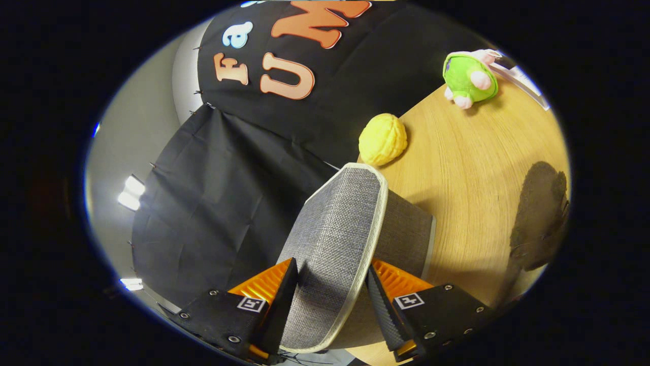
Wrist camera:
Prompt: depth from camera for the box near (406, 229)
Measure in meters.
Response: The camera is 0.186 m from the box near (406, 229).

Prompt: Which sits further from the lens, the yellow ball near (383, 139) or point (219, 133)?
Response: Point (219, 133) sits farther back.

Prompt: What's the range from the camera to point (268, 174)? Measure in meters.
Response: 0.952 m or so.

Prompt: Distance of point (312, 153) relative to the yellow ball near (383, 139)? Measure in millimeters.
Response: Somewhere around 755 mm.

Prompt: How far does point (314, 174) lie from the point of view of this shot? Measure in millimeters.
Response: Looks like 990 mm.

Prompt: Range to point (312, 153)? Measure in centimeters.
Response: It's about 108.6 cm away.

